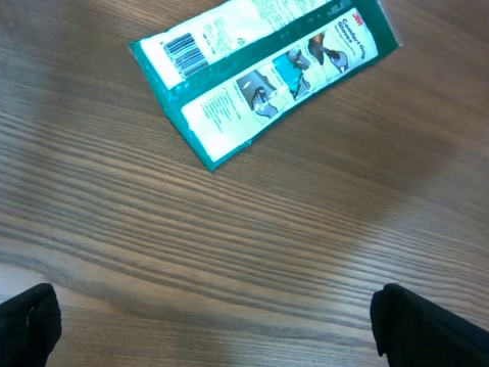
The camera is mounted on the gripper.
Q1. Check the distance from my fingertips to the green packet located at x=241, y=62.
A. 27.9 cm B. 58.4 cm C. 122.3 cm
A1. A. 27.9 cm

